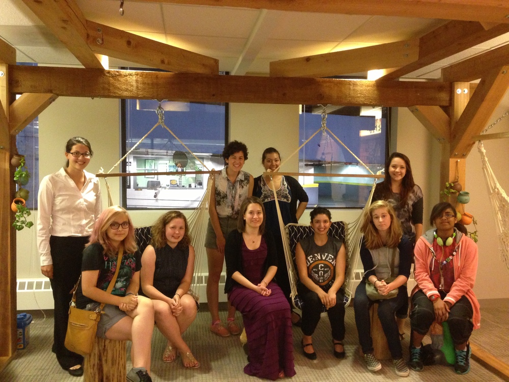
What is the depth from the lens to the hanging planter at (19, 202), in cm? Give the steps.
Edge pixels: (10, 209), (24, 200)
True size across the line of sight ≈ 10.2 cm
Size in the image = sqrt((24 - 10)^2 + (209 - 200)^2) = 17 px
Focal length ≈ 410 px
Distance = focal length * true size / size in the image = 410 * 10.2 / 17 = 246.0 cm
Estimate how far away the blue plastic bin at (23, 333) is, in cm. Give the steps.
Edge pixels: (24, 312), (24, 348)
True size across the line of sight ≈ 23.4 cm
Size in the image = 348 - 312 = 36 px
Distance = focal length * true size / size in the image = 410 * 23.4 / 36 = 266.5 cm
